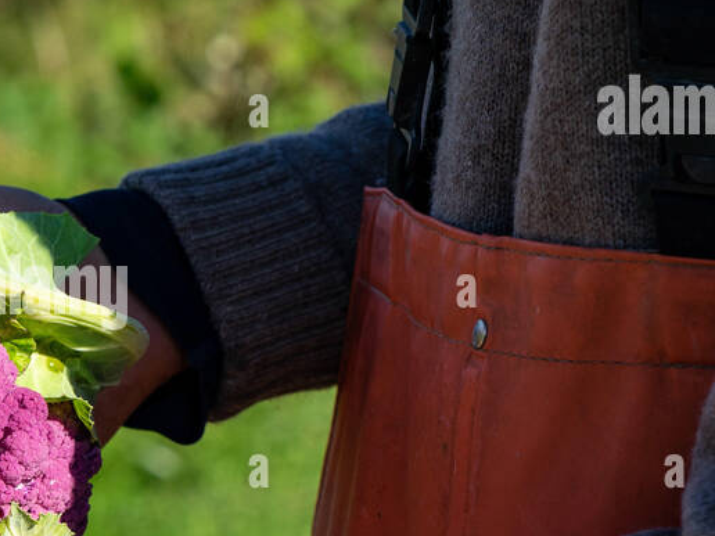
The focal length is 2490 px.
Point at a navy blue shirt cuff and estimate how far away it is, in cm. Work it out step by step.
Position in the image: (165, 299)
Opposite edges: (119, 187), (201, 438)
Size in the image = sqrt((201 - 119)**2 + (438 - 187)**2) = 264 px
Physical size ~ 8.4 cm
Distance = focal length * physical size / size in the image = 2490 * 8.4 / 264 = 79.2 cm
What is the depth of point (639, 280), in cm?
64.6
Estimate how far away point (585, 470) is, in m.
0.658
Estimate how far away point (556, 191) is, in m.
0.663
